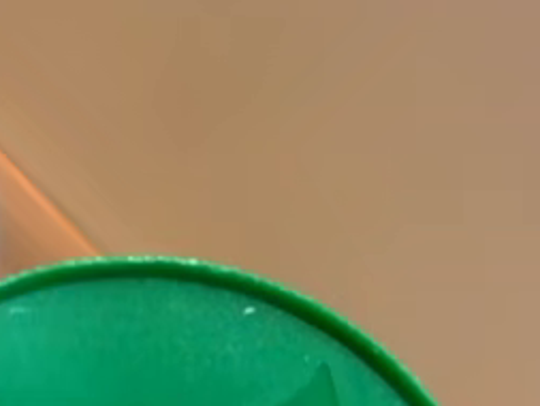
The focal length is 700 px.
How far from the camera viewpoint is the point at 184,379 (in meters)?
0.060

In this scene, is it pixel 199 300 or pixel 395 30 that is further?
pixel 395 30

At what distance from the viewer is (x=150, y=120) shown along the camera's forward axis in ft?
2.021

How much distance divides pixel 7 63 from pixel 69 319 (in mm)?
614

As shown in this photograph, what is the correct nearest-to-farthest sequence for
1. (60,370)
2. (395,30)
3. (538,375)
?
1. (60,370)
2. (395,30)
3. (538,375)

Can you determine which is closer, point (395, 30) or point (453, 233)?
point (395, 30)

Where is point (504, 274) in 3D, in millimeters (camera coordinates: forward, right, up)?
(616, 191, -61)

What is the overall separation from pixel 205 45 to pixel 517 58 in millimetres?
224

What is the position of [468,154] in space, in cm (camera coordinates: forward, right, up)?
(56.5, 14.6, 3.5)

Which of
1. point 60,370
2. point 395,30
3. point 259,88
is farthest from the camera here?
point 259,88

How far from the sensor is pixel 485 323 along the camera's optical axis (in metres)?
0.647

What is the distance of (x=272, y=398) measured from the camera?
2.42 inches

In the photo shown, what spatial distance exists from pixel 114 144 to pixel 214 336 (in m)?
0.595

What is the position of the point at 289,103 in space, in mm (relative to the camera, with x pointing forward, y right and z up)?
(577, 12, 78)

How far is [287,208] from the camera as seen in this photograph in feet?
2.069

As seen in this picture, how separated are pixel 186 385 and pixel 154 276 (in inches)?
0.41

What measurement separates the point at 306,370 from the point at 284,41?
504 mm

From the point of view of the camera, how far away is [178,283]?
6.4 centimetres

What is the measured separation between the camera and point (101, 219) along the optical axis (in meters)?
0.689

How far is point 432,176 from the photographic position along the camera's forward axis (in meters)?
0.582

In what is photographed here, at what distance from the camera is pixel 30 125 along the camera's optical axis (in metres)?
0.647

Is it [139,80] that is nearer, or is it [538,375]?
[139,80]

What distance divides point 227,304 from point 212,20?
0.514 metres
